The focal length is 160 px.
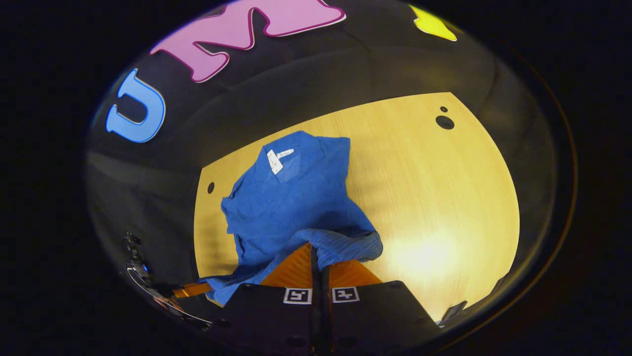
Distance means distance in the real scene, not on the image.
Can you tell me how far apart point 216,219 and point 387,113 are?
704 mm

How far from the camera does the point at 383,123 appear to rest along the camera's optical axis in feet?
1.247

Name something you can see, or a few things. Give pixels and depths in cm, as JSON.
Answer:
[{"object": "shirt", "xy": [291, 198], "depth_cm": 37.9}, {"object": "wooden table", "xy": [445, 198], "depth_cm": 25.0}]

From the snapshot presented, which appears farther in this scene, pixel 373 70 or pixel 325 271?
pixel 373 70

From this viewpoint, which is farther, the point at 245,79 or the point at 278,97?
the point at 278,97

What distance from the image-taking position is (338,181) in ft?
1.102

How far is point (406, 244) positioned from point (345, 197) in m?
0.168

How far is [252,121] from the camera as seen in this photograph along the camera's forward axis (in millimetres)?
436

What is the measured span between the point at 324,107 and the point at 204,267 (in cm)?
80.1

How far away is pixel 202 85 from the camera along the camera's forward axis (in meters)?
0.236

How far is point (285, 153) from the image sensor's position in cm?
46.4

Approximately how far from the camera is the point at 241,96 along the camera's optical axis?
0.319 meters

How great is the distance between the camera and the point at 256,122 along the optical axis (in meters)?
0.445

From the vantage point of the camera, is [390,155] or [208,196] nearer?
[390,155]

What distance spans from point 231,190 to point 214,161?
0.843ft

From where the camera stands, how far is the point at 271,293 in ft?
0.196

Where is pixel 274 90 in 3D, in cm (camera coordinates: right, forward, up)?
(-10.9, 32.9, 26.3)

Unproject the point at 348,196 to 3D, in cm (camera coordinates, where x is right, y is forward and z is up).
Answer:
(6.9, 34.1, -3.6)
